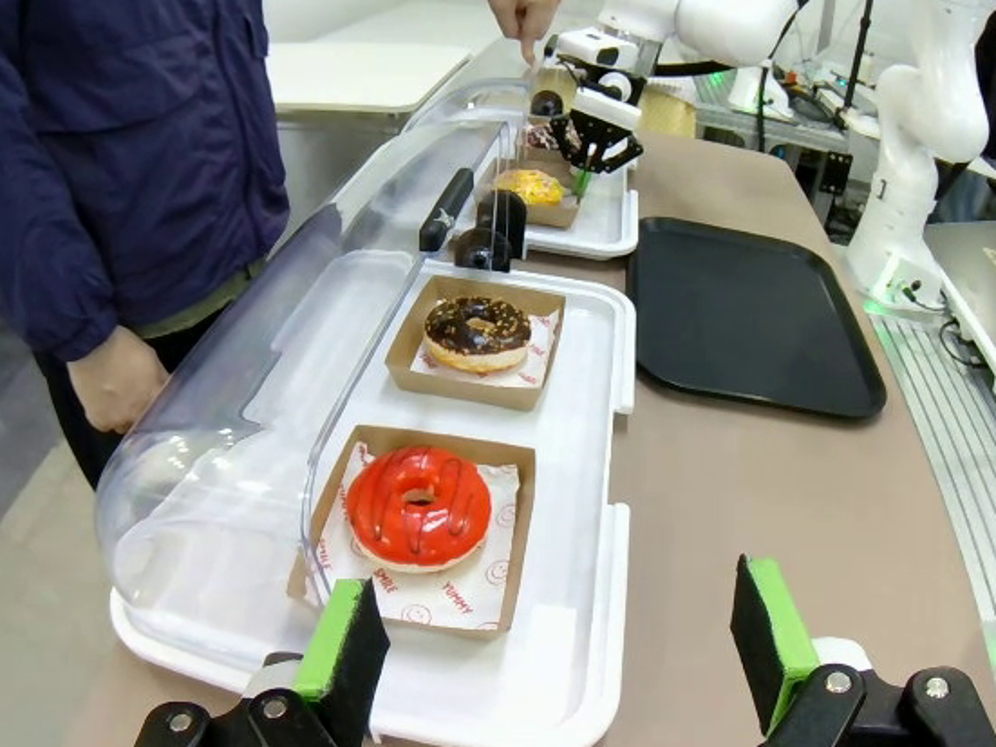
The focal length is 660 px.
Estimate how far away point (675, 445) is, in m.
0.51
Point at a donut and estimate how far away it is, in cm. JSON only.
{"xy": [420, 501], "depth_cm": 41.4}
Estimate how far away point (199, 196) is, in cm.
56.0
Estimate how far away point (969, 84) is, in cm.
72.5
